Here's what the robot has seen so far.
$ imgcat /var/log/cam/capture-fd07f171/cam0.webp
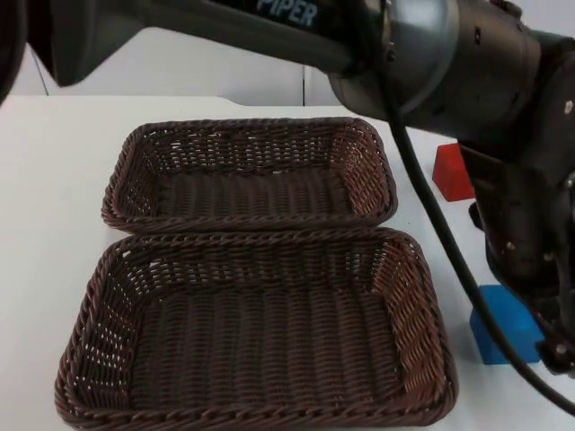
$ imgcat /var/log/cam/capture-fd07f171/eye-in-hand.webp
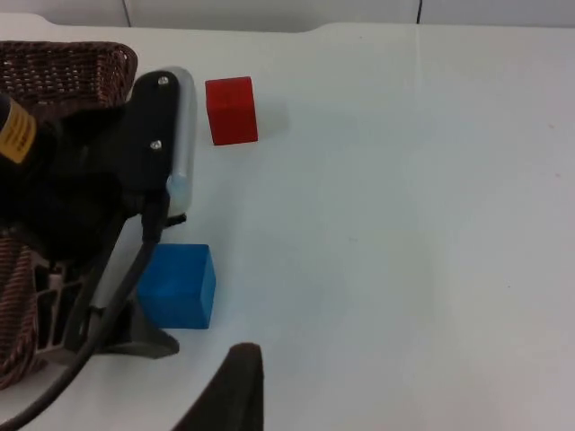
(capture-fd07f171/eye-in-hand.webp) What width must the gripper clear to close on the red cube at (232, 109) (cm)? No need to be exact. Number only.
5
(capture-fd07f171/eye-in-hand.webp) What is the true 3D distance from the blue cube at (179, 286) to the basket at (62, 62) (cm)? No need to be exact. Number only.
33
